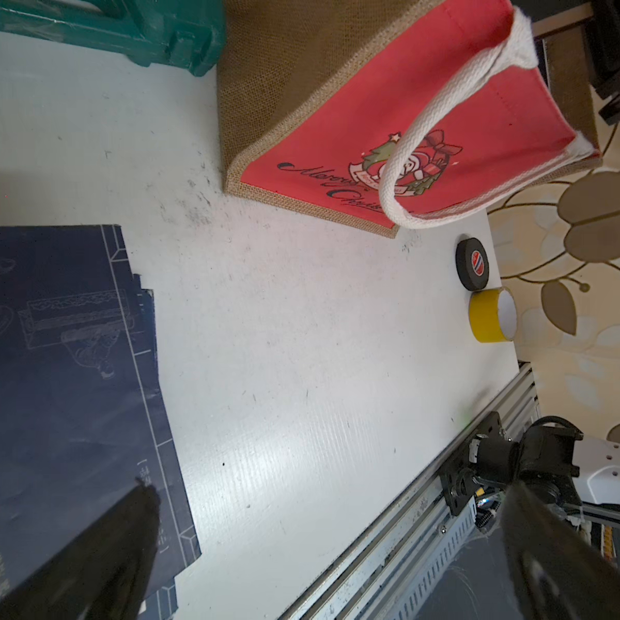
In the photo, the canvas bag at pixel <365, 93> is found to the right of the gripper.
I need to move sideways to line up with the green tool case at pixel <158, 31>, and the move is 12.5 centimeters to the left.
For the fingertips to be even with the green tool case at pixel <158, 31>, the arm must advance 24.7 centimeters.
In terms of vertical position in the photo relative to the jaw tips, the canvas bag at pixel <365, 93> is further up.
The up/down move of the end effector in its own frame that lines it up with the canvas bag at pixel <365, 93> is 10.4 centimeters up.
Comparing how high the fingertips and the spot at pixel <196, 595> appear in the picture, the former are higher.
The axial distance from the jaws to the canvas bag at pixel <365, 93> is 19.5 centimeters.
